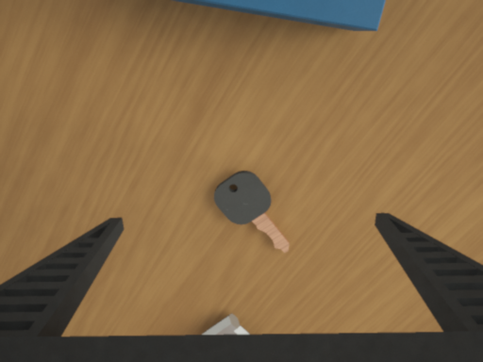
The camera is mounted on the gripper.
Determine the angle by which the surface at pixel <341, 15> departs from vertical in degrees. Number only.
90
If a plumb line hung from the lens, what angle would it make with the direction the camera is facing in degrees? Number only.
23
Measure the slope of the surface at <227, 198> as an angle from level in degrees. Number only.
0
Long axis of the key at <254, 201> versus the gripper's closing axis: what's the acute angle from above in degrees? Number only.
54
